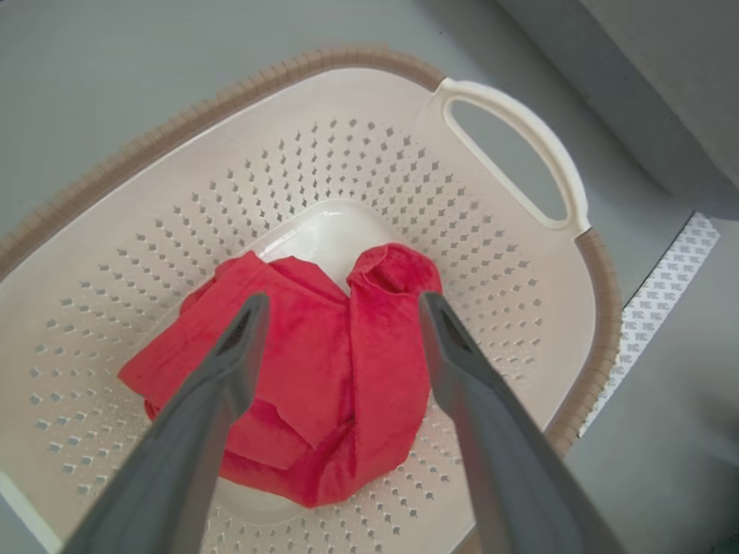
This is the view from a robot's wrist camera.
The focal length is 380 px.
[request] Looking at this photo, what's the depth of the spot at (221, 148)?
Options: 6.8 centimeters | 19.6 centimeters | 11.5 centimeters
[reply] 19.6 centimeters
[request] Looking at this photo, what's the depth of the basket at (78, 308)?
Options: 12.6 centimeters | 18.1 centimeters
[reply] 18.1 centimeters
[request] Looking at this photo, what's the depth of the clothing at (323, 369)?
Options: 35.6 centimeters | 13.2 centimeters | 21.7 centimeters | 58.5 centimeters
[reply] 21.7 centimeters
